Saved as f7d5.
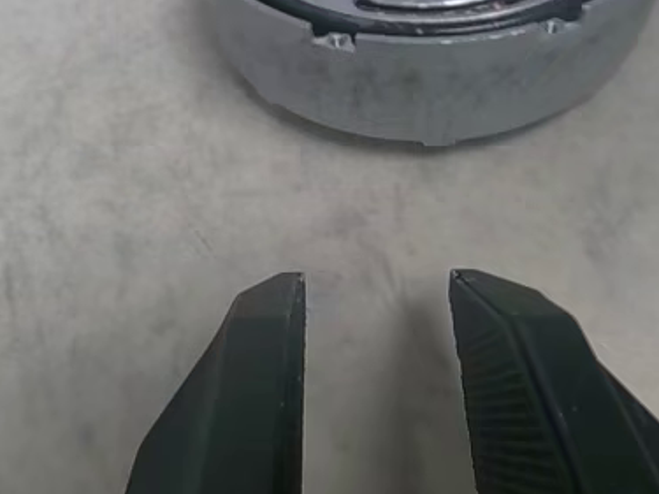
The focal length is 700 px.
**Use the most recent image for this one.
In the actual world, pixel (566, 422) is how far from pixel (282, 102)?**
A straight line from pixel (566, 422) to pixel (282, 102) would be 74 mm long.

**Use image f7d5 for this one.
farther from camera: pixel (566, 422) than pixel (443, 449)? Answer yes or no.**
No

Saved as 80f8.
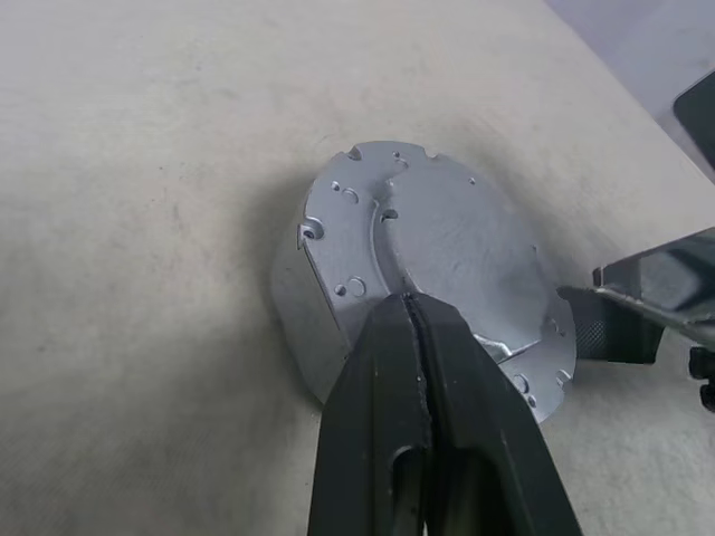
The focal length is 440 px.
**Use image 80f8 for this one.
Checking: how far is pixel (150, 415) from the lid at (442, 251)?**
The distance separating pixel (150, 415) and the lid at (442, 251) is roughly 84 mm.

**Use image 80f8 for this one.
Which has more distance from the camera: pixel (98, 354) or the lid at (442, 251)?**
Of the two, the lid at (442, 251) and pixel (98, 354), the farther is the lid at (442, 251).

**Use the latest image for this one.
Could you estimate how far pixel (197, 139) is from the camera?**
The z-distance from the camera to pixel (197, 139) is 149 mm.

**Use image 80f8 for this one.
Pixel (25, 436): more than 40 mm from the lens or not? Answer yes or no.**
Yes

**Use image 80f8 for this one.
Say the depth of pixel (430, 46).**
In camera coordinates, pixel (430, 46) has a depth of 274 mm.

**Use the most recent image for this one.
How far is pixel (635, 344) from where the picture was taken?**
The camera is separated from pixel (635, 344) by 151 mm.

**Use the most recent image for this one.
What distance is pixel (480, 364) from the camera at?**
The range from the camera to pixel (480, 364) is 69 mm.

